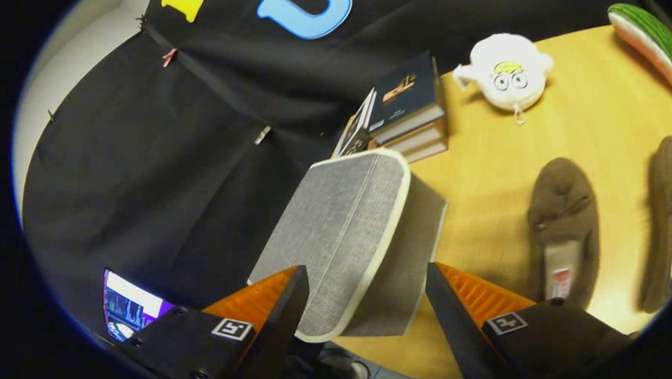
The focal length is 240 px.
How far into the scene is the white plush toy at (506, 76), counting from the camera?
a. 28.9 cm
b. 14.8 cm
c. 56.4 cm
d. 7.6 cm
a.
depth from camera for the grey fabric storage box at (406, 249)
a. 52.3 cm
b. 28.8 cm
b.
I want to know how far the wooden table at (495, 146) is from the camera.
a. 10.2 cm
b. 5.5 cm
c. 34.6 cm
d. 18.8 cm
c.
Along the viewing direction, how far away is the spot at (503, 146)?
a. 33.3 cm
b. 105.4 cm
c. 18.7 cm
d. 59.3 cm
a.
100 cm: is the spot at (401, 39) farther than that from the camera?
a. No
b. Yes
a.
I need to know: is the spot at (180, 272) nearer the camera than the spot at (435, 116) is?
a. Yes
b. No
b.
